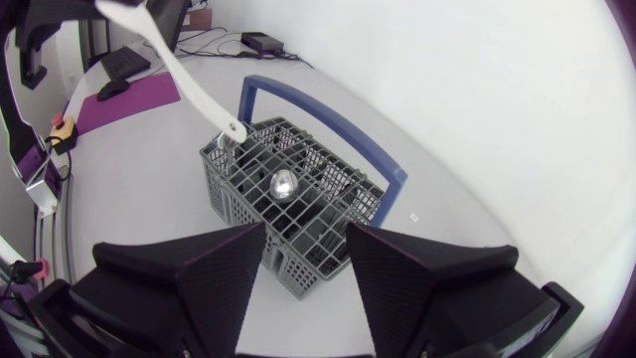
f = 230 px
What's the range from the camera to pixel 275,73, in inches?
30.9 inches
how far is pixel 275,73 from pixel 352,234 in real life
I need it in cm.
79.2 centimeters
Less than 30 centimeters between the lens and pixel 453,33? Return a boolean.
False
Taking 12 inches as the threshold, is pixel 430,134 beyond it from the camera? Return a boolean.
True
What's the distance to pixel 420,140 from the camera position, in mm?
646 millimeters
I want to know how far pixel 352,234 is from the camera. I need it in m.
0.107 meters
